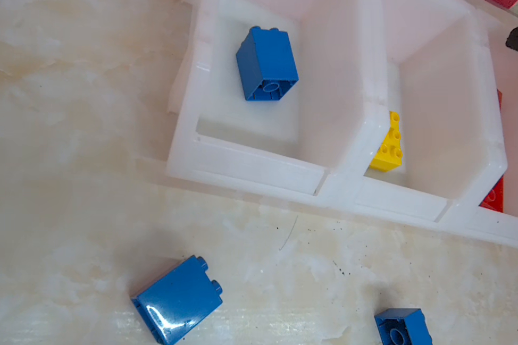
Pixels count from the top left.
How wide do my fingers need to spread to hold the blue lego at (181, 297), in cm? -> 4.1 centimeters
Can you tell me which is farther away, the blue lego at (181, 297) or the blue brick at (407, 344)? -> the blue brick
